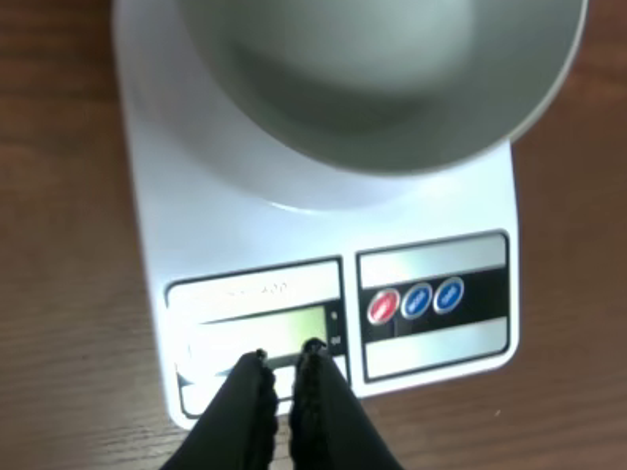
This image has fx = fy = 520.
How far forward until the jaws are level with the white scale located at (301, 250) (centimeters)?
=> 9.7 cm
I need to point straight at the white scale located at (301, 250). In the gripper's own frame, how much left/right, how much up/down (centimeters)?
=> 0.6 cm to the right / 3.0 cm down
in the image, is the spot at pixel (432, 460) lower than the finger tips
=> yep
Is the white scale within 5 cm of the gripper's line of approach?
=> yep
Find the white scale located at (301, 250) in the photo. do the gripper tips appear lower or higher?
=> lower
